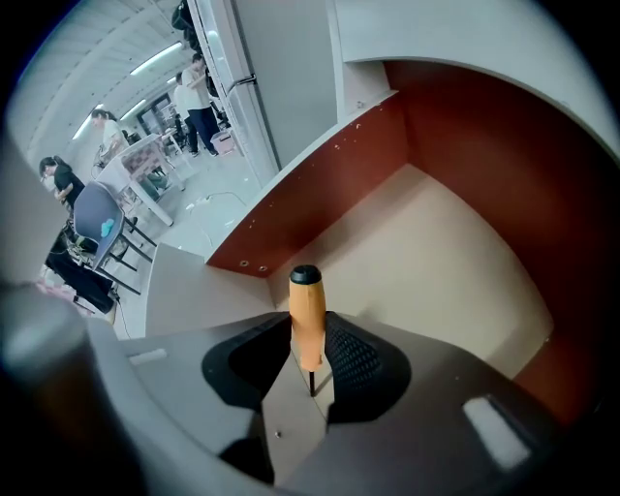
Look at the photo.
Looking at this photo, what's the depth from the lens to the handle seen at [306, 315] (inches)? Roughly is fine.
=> Maybe 4 inches.
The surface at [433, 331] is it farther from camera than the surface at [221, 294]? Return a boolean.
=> false
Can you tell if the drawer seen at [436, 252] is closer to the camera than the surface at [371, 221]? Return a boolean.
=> true
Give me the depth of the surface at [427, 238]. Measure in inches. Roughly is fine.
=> Approximately 5 inches.
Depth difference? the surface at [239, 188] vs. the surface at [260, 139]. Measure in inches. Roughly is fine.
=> That's about 31 inches.
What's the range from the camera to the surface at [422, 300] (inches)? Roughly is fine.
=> Estimated at 5 inches.
